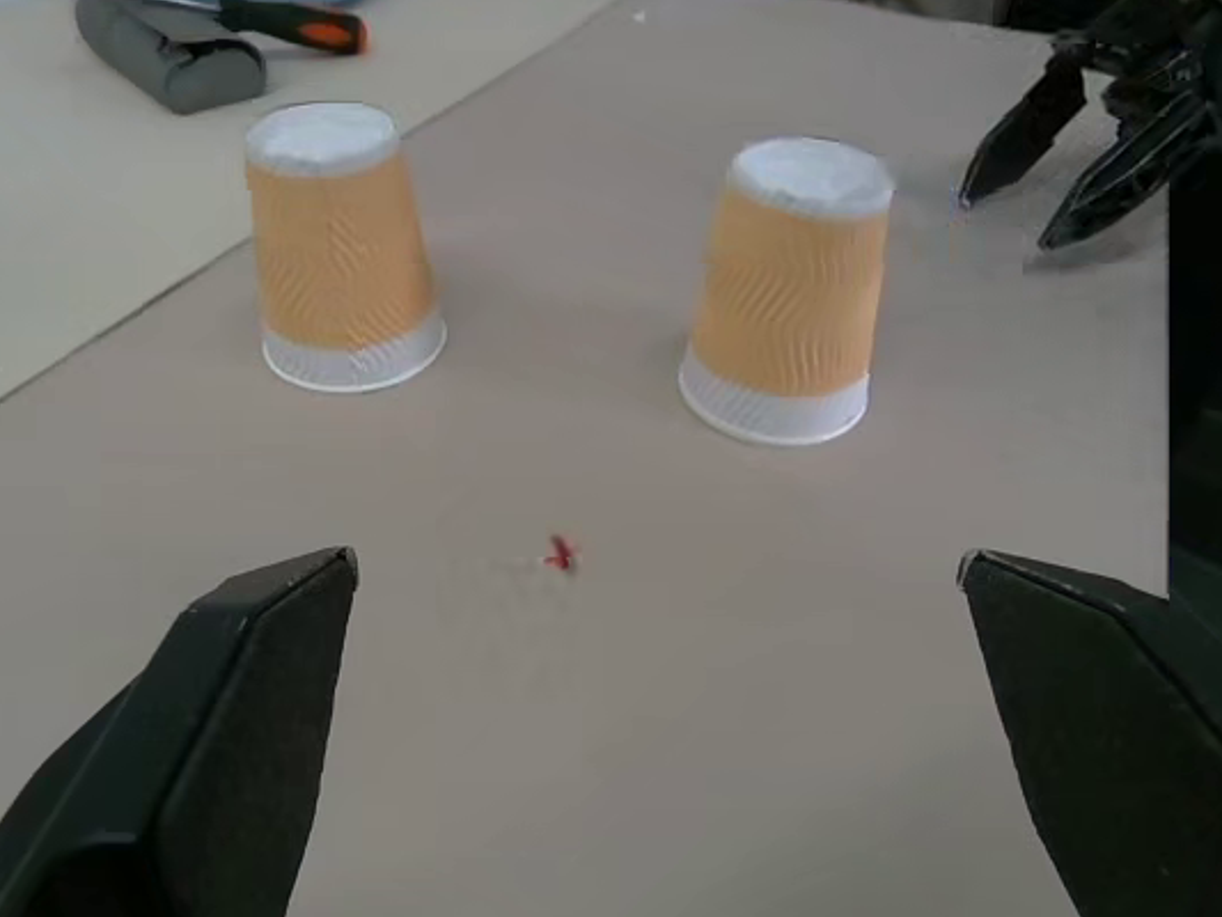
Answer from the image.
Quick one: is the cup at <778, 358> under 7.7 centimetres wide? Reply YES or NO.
YES

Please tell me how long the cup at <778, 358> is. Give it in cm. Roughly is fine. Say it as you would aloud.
ten centimetres

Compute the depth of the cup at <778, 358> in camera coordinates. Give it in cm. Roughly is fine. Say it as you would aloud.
thirty-one centimetres

